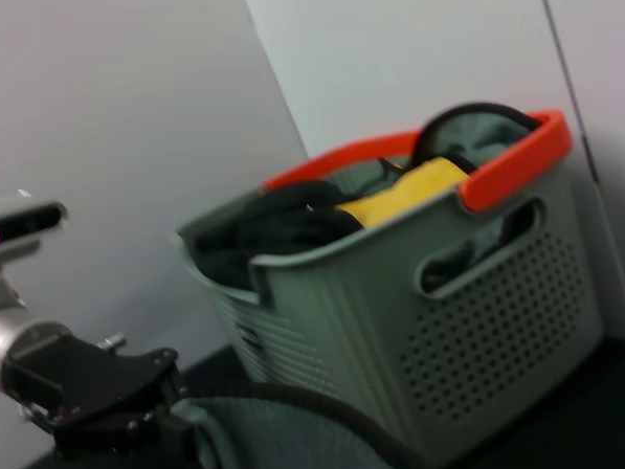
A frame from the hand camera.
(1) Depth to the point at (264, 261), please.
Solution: 435 millimetres.
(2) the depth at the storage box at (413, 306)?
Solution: 440 millimetres.
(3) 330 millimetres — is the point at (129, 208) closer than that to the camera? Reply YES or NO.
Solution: NO.
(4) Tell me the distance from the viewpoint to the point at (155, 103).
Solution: 791 millimetres.
